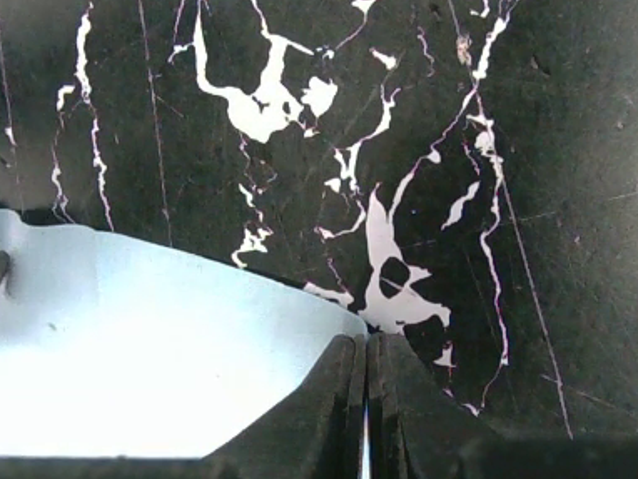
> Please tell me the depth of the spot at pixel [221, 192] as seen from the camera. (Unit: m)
0.150 m.
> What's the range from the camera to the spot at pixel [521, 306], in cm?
13.6 cm.
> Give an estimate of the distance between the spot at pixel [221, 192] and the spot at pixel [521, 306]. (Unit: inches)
2.8 in.
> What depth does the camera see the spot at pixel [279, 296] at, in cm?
15.4 cm.
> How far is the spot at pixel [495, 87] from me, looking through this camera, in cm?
12.1 cm.
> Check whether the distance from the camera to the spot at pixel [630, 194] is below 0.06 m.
Nope.
